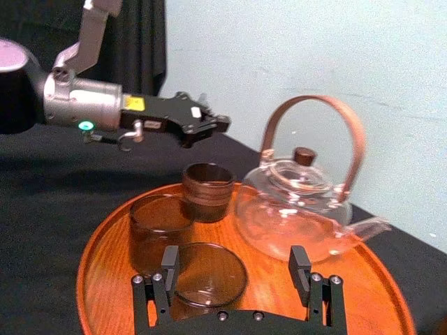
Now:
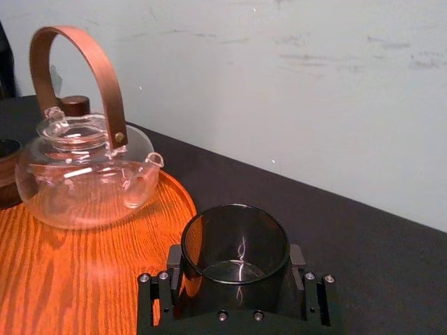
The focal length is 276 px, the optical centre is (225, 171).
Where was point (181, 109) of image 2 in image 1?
[336, 162]
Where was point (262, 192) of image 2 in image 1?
[430, 265]
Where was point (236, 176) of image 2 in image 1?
[395, 240]
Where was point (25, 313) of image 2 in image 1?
hidden
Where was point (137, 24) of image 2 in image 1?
[312, 81]
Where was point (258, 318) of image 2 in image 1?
on the gripper
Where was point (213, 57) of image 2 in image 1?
[391, 126]
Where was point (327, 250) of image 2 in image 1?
out of view
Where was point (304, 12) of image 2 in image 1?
out of view
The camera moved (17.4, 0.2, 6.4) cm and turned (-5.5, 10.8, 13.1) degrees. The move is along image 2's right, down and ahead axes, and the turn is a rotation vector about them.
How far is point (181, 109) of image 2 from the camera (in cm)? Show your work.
In image 1: (336, 162)
Lens distortion: small
Corrected for the turn = (336, 162) rotated by (5.5, -10.8, -13.1) degrees = (273, 118)
Parallax in x = 273 - 181 = 92 px
Pixels from centre = 273 - 225 = 48 px
Depth = (focal length * move right - pixels from centre * move ahead) / parallax = (276 * 17.4 - 48 * 6.4) / 92 = (4802.4 - 307.2) / 92 = 4495.2 / 92 = 48.9 cm
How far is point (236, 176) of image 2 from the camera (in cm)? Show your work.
In image 1: (395, 240)
Lens distortion: small
Corrected for the turn = (395, 240) rotated by (5.5, -10.8, -13.1) degrees = (336, 177)
Parallax in x = 336 - 236 = 100 px
Pixels from centre = 336 - 225 = 111 px
Depth = (focal length * move right - pixels from centre * move ahead) / parallax = (276 * 17.4 - 111 * 6.4) / 100 = (4802.4 - 710.4) / 100 = 4092 / 100 = 40.9 cm
